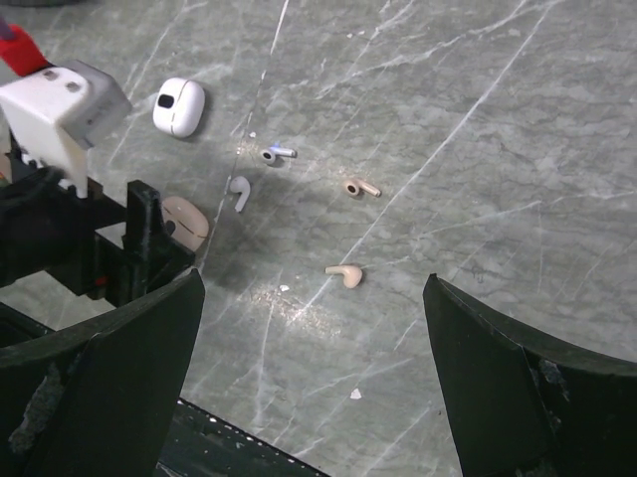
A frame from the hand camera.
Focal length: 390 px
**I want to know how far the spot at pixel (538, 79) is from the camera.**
It's about 30 cm away.

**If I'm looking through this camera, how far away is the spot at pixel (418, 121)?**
Maybe 32 cm.

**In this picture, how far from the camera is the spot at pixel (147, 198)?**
It's about 25 cm away.

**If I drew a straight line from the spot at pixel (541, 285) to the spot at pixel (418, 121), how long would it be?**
I get 16 cm.

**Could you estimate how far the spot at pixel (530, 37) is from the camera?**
Roughly 30 cm from the viewpoint.

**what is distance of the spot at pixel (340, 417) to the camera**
Approximately 32 cm.

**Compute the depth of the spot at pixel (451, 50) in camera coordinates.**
Close to 31 cm.

